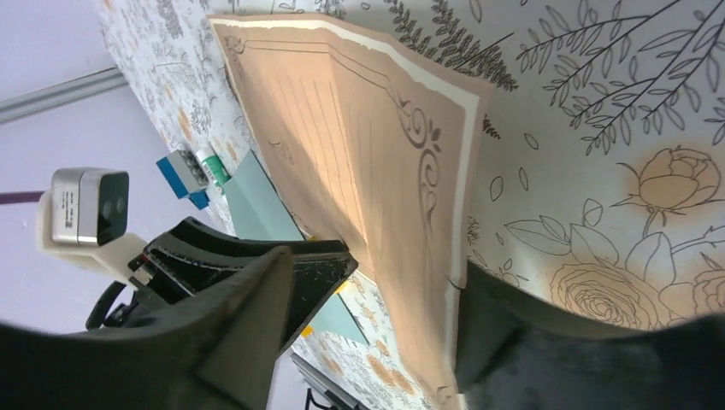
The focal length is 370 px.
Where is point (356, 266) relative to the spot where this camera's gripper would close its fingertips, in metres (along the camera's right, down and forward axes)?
(-0.006, 0.020, 0.098)

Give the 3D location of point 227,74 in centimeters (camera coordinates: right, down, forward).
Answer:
(-10.8, -10.6, 28.8)

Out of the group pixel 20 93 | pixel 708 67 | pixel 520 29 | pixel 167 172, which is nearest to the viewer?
pixel 708 67

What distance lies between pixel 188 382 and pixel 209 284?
0.158m

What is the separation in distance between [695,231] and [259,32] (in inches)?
8.76

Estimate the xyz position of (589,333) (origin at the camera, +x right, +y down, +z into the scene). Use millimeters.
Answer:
(38, 21, 62)

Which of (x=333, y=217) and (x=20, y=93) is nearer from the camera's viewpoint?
(x=333, y=217)

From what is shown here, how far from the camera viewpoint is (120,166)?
0.761m

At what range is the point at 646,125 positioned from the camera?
94 millimetres

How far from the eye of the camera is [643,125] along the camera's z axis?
95mm

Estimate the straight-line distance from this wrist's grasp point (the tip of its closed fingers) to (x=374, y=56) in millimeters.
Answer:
81

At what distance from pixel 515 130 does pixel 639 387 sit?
3.71 inches

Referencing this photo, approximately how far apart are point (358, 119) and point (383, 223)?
2.29 inches

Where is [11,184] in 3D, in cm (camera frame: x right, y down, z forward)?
(-65.0, -4.5, 67.1)

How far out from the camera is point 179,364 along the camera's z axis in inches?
2.49

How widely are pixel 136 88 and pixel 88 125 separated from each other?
176mm

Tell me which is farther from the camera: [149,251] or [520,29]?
[149,251]

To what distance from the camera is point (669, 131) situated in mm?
91

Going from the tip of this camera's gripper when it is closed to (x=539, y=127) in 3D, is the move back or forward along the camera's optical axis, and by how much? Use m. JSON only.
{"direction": "back", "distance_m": 0.033}

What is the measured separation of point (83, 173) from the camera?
203mm

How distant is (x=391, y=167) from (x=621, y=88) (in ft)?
0.316

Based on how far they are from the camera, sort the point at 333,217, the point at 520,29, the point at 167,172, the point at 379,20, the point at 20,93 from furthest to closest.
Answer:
1. the point at 20,93
2. the point at 167,172
3. the point at 333,217
4. the point at 379,20
5. the point at 520,29

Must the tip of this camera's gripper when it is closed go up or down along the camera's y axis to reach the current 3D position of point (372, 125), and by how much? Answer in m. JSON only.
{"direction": "up", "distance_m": 0.058}

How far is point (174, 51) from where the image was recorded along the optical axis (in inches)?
14.67

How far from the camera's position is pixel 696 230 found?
0.098 meters

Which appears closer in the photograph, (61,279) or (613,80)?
(613,80)

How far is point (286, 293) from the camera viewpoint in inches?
5.59
